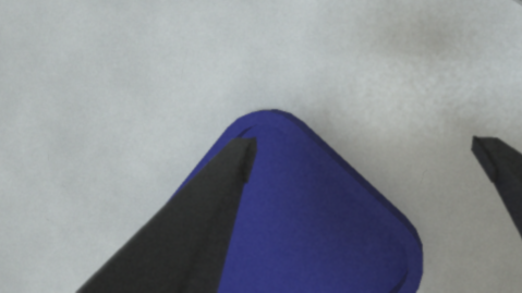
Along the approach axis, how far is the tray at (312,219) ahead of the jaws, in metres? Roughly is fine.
Still 0.07 m.
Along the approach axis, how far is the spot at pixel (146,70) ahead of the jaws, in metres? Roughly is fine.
Still 0.12 m.
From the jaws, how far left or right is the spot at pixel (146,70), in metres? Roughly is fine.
Looks like 0.11 m left.
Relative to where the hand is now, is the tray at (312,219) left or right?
Left, no doubt.
